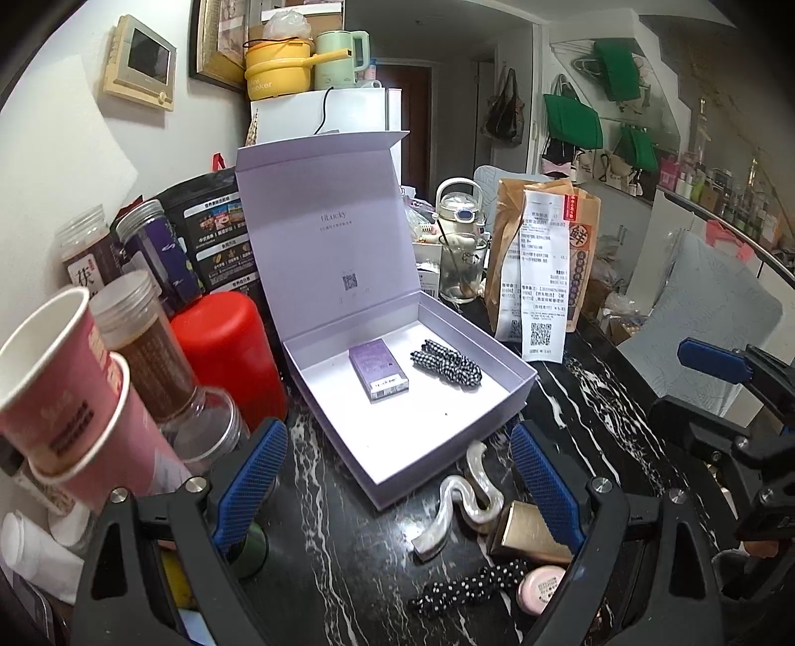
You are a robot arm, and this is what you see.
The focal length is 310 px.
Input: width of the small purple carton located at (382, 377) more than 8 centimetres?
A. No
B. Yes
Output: A. No
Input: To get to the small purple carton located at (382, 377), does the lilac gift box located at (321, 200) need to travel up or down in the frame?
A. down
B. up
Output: A. down
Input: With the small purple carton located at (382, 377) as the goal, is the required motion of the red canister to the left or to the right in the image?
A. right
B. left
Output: A. right
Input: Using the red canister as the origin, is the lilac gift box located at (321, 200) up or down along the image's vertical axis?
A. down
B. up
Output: B. up
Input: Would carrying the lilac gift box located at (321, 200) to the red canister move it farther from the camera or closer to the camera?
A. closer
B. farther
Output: A. closer
